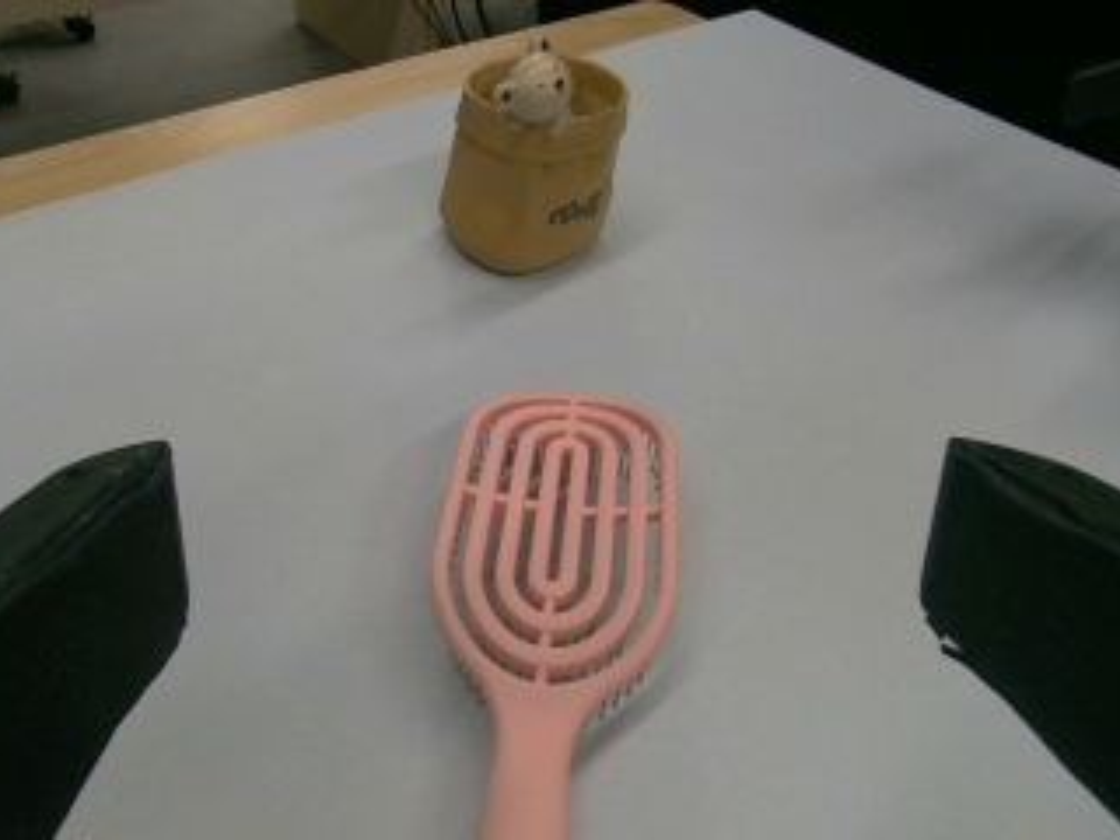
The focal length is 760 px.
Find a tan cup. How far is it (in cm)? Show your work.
Position in the image: (526, 194)
Edges: (454, 150), (609, 178)
Span in the image = √((609 − 454)² + (178 − 150)²) = 158 px
Real span ≈ 7.3 cm
Depth = focal length × real span ÷ span in the image = 760 × 7.3 ÷ 158 = 35.1 cm
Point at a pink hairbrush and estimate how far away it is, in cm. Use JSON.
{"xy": [558, 537], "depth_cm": 25.1}
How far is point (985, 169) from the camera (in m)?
0.484
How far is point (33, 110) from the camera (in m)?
1.676
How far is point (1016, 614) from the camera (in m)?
0.076
